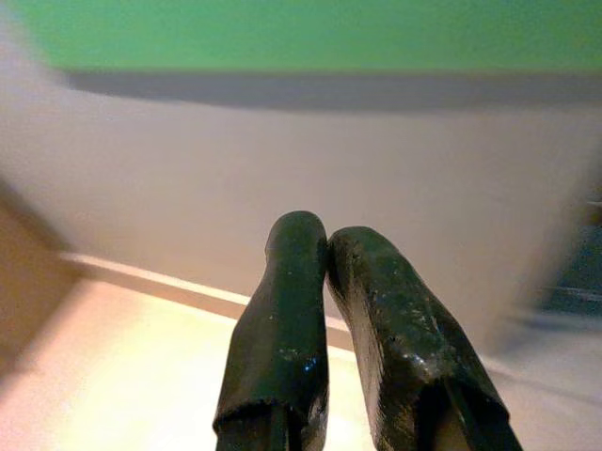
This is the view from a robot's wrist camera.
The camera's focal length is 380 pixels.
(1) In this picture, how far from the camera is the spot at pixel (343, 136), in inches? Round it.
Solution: 14 in.
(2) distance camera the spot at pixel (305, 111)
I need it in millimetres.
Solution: 354 mm.
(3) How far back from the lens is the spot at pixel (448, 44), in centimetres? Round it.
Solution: 26 cm.
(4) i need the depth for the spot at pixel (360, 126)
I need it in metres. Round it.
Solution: 0.34 m.
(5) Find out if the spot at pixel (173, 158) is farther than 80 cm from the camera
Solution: No.
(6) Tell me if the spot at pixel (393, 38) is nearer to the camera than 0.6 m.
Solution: Yes.
